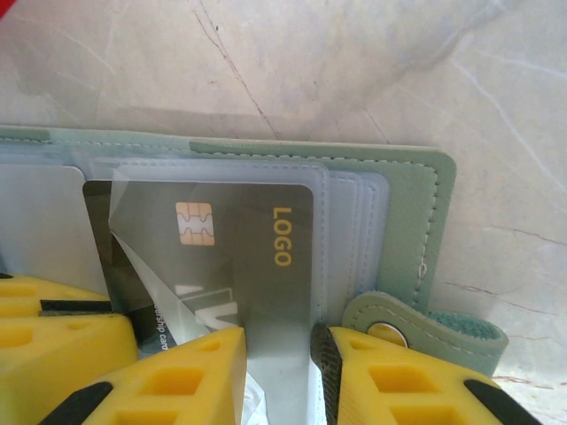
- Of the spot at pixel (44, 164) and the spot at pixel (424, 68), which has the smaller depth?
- In the depth comparison of the spot at pixel (44, 164) and the spot at pixel (424, 68), the closer one is the spot at pixel (424, 68).
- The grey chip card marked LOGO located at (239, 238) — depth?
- The z-distance from the camera to the grey chip card marked LOGO located at (239, 238) is 8.2 cm.
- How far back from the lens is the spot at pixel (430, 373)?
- The scene depth at the spot at pixel (430, 373) is 6.5 cm.
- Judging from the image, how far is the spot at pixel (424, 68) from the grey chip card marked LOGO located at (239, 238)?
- In the real scene, the spot at pixel (424, 68) and the grey chip card marked LOGO located at (239, 238) are separated by 5.4 cm, point to point.
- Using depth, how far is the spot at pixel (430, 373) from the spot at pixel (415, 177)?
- The estimated distance from the spot at pixel (415, 177) to the spot at pixel (430, 373) is 3.9 cm.
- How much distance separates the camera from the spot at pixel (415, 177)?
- The spot at pixel (415, 177) sits 7.5 cm from the camera.
